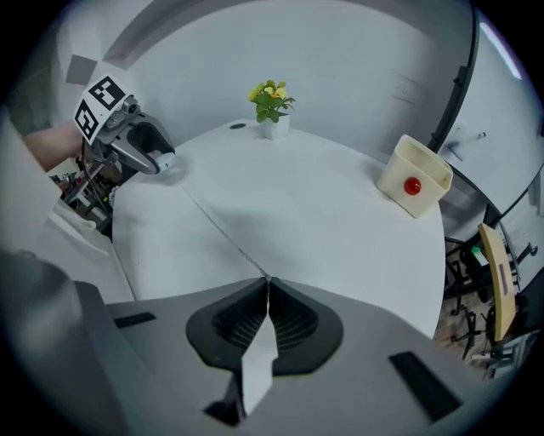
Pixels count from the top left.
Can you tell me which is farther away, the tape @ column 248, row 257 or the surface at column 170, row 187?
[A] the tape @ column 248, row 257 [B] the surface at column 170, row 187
[B]
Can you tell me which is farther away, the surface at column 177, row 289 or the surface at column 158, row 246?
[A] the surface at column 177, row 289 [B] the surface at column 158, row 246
[B]
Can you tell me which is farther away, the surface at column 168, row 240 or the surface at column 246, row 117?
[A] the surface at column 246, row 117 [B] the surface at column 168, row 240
[A]
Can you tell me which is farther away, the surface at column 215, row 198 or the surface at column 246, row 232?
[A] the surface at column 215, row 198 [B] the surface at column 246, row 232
[A]
